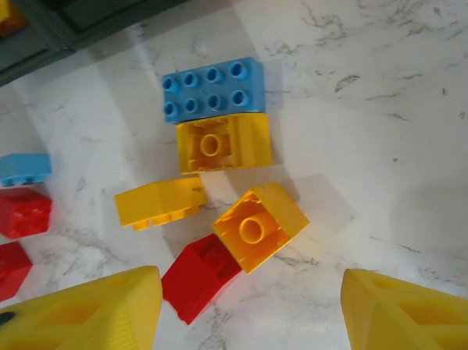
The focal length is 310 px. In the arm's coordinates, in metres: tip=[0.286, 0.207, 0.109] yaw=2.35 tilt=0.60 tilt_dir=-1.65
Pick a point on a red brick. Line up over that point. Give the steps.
Red brick: pixel (202, 266)
Where the gripper would land: (319, 229)
Gap right in the image: about -0.060 m
Gap up in the image: about -0.022 m
Image right, in the arm's axes = (cos(yaw), sin(yaw)) = (cos(2.35), sin(2.35)) = (-0.703, 0.711)
Image up, in the arm's axes = (-sin(yaw), cos(yaw)) = (-0.711, -0.703)
Move = gap right * image right + gap up * image up = -0.060 * (-0.703, 0.711) + (-0.022) * (-0.711, -0.703) = (0.058, -0.027) m
Target = tip + move = (0.286, 0.207) + (0.058, -0.027) = (0.344, 0.180) m
Length of the move = sqrt(0.058^2 + (-0.027)^2) = 0.064 m
Lined up to begin with (within 0.02 m)? 0.064 >= 0.02, so no
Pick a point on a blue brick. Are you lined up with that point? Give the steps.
Blue brick: pixel (212, 90)
Where the gripper would land: (319, 229)
Gap right in the image: about -0.060 m
Gap up in the image: about 0.082 m
Image right, in the arm's axes = (cos(yaw), sin(yaw)) = (cos(2.35), sin(2.35)) = (-0.703, 0.711)
Image up, in the arm's axes = (-sin(yaw), cos(yaw)) = (-0.711, -0.703)
Move = gap right * image right + gap up * image up = -0.060 * (-0.703, 0.711) + 0.082 * (-0.711, -0.703) = (-0.016, -0.100) m
Target = tip + move = (0.286, 0.207) + (-0.016, -0.100) = (0.270, 0.107) m
Length of the move = sqrt((-0.016)^2 + (-0.100)^2) = 0.101 m
Lined up (within 0.02 m)? 0.101 >= 0.02, so no
